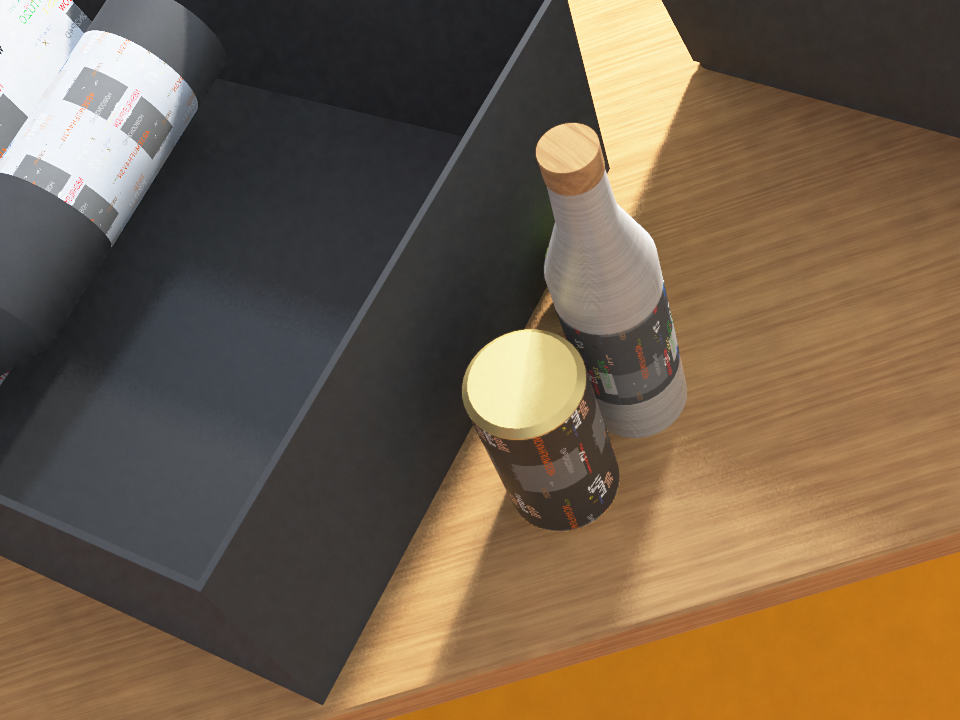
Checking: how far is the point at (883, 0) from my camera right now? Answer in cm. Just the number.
73
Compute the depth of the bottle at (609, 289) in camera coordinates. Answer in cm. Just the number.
68
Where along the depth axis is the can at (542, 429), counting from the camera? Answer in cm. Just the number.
69
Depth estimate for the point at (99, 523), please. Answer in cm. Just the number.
86
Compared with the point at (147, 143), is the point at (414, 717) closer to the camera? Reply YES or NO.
NO
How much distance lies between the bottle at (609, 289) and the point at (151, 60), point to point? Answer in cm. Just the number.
38
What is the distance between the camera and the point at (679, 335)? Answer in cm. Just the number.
84
